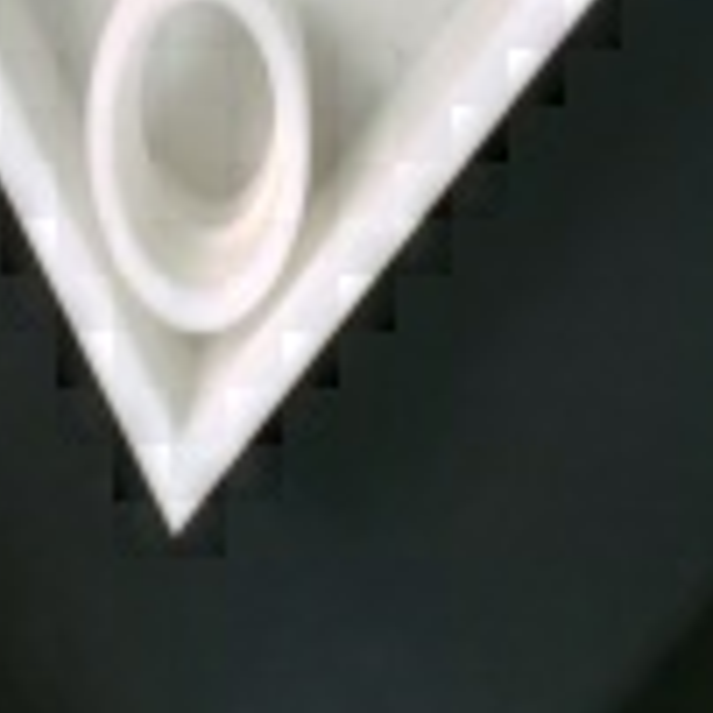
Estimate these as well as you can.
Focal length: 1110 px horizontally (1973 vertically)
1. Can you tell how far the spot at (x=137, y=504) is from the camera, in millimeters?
Its depth is about 207 mm.
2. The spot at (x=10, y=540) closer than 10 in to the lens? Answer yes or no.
yes
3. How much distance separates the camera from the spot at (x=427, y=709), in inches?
Estimated at 8.5 in.
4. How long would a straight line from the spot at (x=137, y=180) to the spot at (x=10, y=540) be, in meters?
Estimated: 0.049 m.
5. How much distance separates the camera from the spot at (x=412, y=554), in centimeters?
Depth: 21.0 cm.
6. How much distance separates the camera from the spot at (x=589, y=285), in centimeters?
20.2 cm or so.
